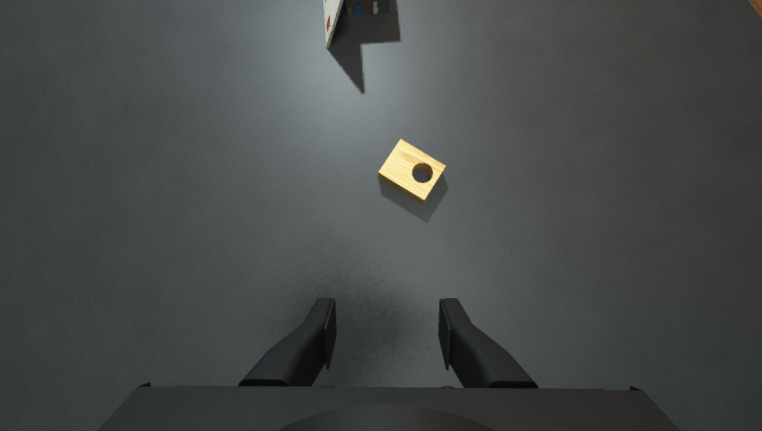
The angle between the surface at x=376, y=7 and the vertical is 0 degrees.
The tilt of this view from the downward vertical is 11 degrees.
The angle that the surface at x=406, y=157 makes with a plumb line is 90 degrees.
